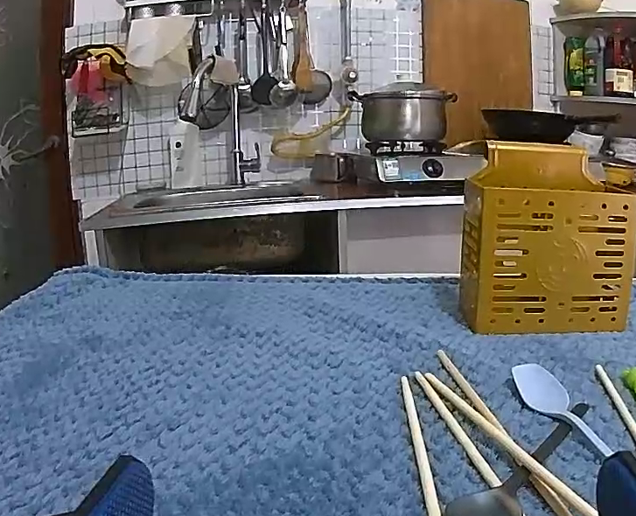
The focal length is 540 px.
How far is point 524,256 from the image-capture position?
0.438 meters

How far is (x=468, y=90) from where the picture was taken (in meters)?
1.827

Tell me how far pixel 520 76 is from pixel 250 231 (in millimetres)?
1212

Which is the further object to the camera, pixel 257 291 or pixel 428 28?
pixel 428 28

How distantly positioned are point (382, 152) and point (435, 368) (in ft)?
3.846

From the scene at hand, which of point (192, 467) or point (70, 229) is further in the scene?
point (70, 229)

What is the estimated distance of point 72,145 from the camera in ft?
5.566

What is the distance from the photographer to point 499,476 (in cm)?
25.9

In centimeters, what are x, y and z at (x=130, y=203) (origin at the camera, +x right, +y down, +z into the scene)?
(-53.2, -16.1, 147.0)

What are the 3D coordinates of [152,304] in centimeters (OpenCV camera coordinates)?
(-18.0, 4.8, 56.6)

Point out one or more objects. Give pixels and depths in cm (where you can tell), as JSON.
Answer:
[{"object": "pot", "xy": [403, 115], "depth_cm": 144.8}, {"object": "sink", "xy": [215, 198]}, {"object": "blue textured cloth", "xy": [198, 417], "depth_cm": 33.7}]

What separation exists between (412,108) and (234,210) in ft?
1.898

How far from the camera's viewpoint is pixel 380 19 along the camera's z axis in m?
1.752

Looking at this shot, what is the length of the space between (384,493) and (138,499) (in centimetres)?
18.6

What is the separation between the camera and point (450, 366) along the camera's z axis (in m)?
0.388

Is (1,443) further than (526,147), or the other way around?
(526,147)

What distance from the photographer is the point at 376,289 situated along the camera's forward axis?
58.1 cm

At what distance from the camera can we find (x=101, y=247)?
1.203 m
